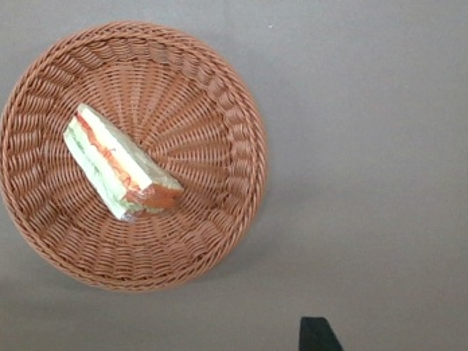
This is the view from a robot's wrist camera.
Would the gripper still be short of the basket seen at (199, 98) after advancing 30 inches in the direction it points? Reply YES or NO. NO
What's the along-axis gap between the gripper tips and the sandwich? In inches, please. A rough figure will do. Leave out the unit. 14
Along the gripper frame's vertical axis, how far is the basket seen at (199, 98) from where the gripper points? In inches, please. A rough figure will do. 2 up
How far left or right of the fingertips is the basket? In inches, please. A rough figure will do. 1 right
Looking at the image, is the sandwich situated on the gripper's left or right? left
